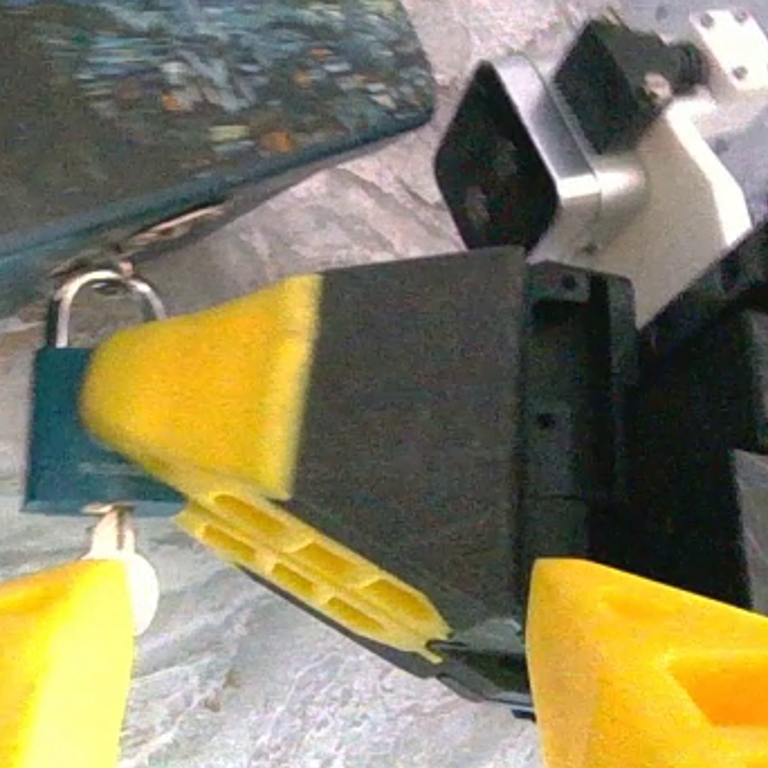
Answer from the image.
The separation between the fingertips and the key at column 111, row 531 measures 1.9 inches.
